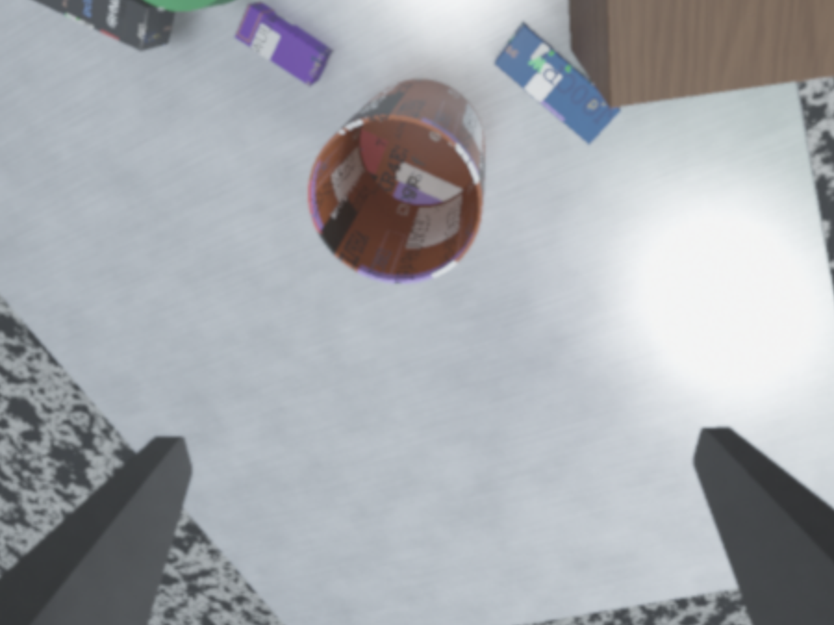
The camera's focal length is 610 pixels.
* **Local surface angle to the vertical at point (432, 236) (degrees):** 1 deg
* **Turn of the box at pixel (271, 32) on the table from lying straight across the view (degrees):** 32 deg
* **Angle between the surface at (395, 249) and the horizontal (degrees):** 89 deg
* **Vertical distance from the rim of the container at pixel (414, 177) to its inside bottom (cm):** 13.3 cm
